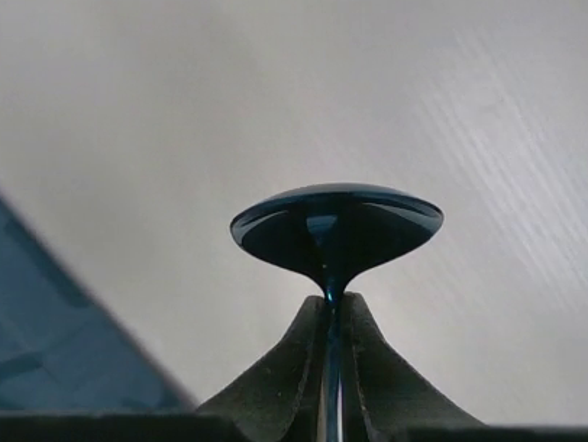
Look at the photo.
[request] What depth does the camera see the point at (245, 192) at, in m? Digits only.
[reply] 0.308
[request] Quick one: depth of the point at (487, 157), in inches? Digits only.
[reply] 11.4
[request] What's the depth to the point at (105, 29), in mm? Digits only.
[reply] 297
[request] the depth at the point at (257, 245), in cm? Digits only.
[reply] 13.9
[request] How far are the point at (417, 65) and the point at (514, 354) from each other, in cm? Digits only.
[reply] 16.9
